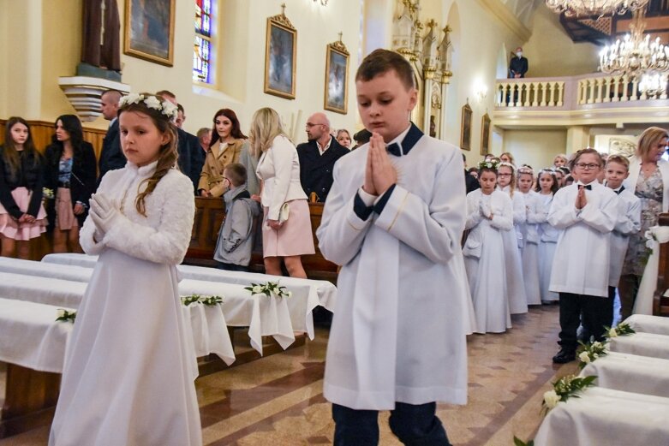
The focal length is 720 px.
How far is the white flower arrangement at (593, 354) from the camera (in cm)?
315.6
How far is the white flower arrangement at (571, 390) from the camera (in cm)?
253.7
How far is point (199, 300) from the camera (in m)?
4.484
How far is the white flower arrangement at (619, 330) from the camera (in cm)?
364.1
